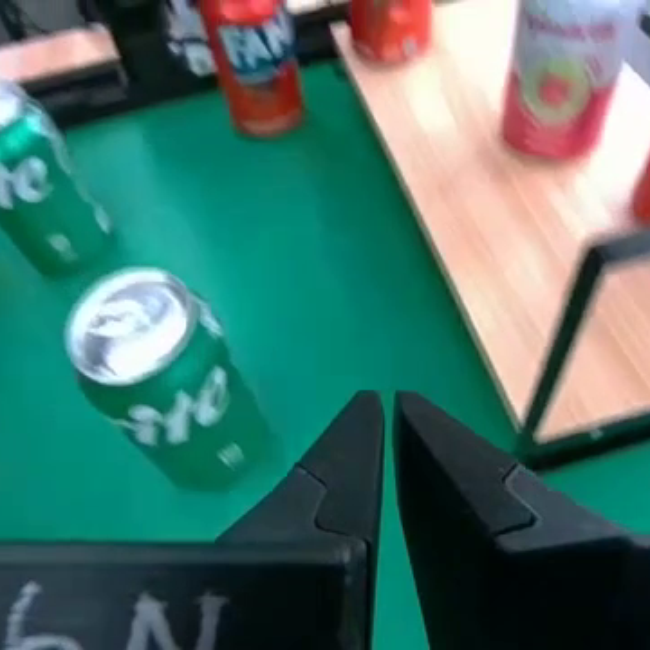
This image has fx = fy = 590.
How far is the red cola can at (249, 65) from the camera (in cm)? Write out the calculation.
Actual size ≈ 6.1 cm
Endpoints: (217, 72), (295, 56)
Apparent size = √((295 − 217)² + (72 − 56)²) = 80 px
Distance = focal length × actual size / apparent size = 590 × 6.1 / 80 = 45.0 cm
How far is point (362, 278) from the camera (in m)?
0.400
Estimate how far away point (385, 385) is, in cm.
35.2
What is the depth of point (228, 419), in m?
0.280
